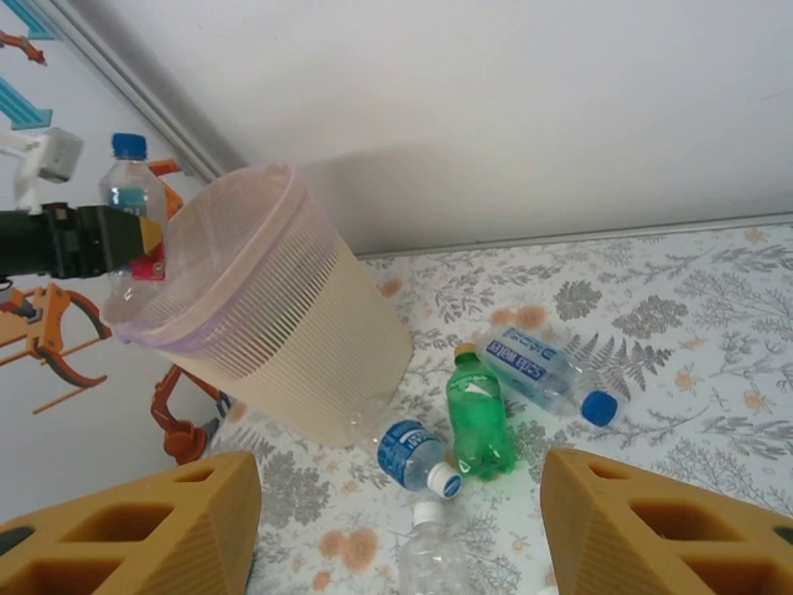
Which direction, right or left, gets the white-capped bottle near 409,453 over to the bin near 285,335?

Left.

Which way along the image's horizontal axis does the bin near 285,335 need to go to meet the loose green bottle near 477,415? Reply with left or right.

Right.

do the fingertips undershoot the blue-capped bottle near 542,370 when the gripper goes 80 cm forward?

Nope.

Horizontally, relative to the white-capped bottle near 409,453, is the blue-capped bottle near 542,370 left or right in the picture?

Right.

